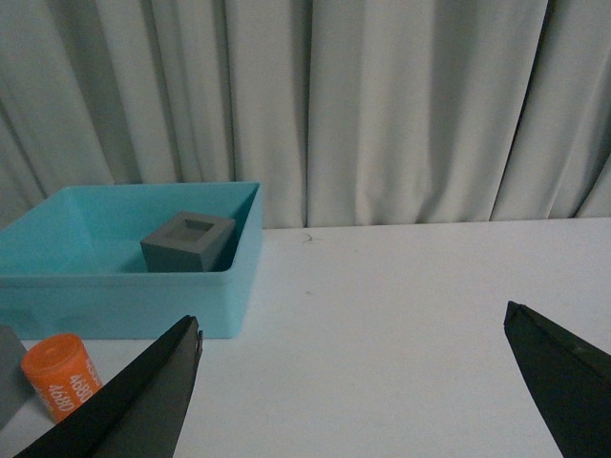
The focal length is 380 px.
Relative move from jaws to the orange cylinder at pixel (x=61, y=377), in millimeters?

left: 218 mm, down: 199 mm, forward: 141 mm

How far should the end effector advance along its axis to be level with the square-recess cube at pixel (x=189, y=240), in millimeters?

around 349 mm

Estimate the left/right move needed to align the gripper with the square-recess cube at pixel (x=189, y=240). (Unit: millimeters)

left: 162 mm

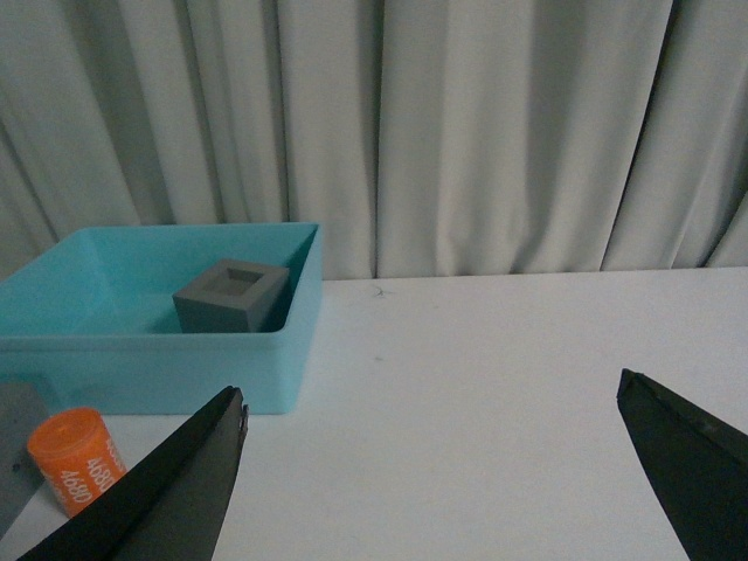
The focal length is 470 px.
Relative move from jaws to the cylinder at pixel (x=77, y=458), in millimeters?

left: 217 mm, down: 198 mm, forward: 143 mm

